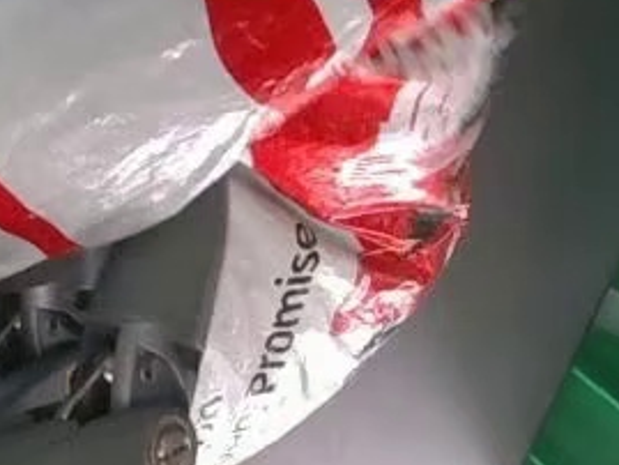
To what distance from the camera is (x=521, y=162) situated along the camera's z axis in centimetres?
39.2

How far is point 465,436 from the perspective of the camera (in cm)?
49.4

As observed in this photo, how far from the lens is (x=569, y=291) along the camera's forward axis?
19.12 inches

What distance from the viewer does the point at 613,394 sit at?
1.709 ft

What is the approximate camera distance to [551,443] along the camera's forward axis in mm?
555

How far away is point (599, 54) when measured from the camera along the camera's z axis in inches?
15.27

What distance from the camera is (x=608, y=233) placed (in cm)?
48.3

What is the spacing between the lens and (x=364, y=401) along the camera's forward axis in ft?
1.34

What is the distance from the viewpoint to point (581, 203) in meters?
0.45
